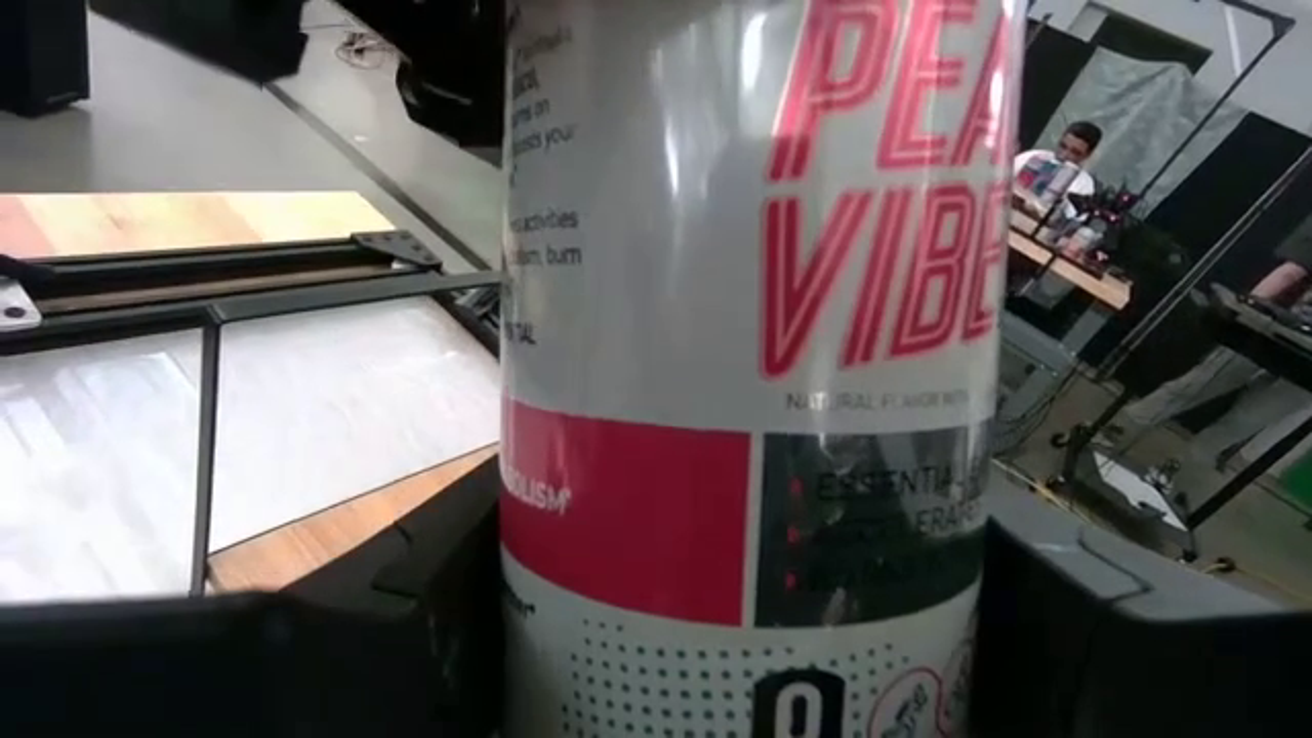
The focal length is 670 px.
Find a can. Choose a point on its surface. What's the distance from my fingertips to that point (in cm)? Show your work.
Where the fingertips would meet: at (713, 480), depth ~ 10.9 cm
Can: at (759, 142), depth ~ 6.0 cm
Forward = object depth - fingertip depth = 6.0 - 10.9 = -4.9 cm
Right of the fingertips ~ -0.1 cm
Down from the fingertips ~ -3.9 cm
Total distance = sqrt(forward**2 + right**2 + down**2) = sqrt((-4.9)**2 + (-0.1)**2 + (-3.9)**2) = 6.3 cm
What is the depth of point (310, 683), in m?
0.044
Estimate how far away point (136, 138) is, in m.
1.919
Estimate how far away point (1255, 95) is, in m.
2.619
